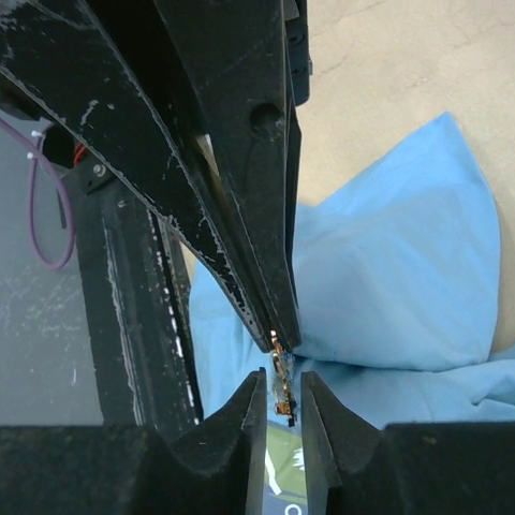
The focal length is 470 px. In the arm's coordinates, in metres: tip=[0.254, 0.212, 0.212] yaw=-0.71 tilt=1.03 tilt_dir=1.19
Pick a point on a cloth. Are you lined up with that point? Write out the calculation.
Cloth: pixel (397, 244)
Where the gripper would land, going straight down: (412, 370)
Offset right in the image ≈ -0.007 m
Offset up in the image ≈ 0.084 m
Image right, in the arm's axes = (cos(yaw), sin(yaw)) = (cos(-0.71), sin(-0.71)) = (0.758, -0.652)
Image up, in the arm's axes = (-sin(yaw), cos(yaw)) = (0.652, 0.758)
Move = offset right × image right + offset up × image up = -0.007 × (0.758, -0.652) + 0.084 × (0.652, 0.758) = (0.049, 0.068) m
Target = tip + move = (0.254, 0.212) + (0.049, 0.068) = (0.303, 0.280) m
Distance to move = √(0.049² + 0.068²) = 0.084 m
Lined up (within 0.02 m)? 0.084 ≥ 0.02, so no
